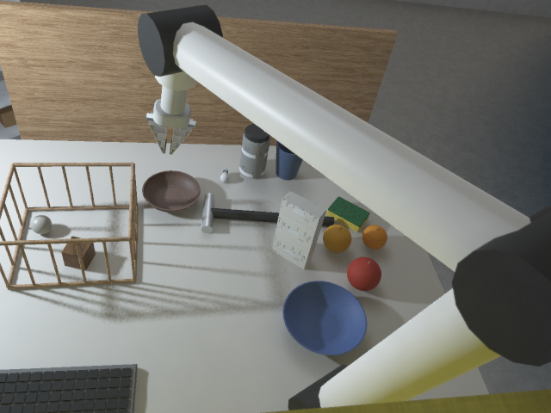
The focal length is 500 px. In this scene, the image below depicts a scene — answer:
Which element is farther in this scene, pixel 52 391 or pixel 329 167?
pixel 52 391

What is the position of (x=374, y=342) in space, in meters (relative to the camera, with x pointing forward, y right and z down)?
(1.035, 0.205, 0.284)

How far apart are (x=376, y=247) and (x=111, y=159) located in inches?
28.31

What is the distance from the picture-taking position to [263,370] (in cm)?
95.9

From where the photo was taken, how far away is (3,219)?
44.19 inches

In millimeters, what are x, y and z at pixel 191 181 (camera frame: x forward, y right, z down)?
(1259, -212, -62)

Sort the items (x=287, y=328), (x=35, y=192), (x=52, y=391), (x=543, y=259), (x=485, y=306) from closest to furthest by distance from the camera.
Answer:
1. (x=543, y=259)
2. (x=485, y=306)
3. (x=52, y=391)
4. (x=287, y=328)
5. (x=35, y=192)

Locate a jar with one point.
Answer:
(254, 151)

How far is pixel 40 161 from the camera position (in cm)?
126.8

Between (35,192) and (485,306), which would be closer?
(485,306)

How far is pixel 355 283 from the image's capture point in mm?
1092

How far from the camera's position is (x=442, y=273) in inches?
86.77

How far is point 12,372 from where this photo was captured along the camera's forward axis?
875 millimetres

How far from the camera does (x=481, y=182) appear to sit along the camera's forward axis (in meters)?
2.70

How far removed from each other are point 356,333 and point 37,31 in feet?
3.58

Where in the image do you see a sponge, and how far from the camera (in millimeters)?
(348, 213), 1256 millimeters

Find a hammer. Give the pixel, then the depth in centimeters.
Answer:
(238, 215), 120.5 centimeters

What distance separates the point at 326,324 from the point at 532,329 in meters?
0.72

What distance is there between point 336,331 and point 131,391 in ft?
1.37

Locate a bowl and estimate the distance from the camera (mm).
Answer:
[170,191], 1254 mm

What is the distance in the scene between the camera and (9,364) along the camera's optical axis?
898mm
